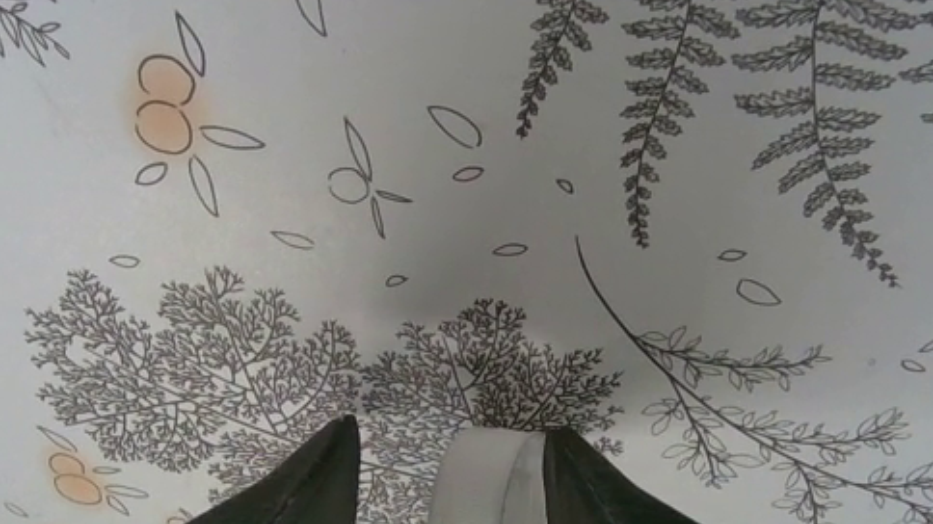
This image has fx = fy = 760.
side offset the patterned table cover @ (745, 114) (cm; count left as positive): -4.5
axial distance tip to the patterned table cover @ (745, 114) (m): 0.019
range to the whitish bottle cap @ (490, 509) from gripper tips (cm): 1.9
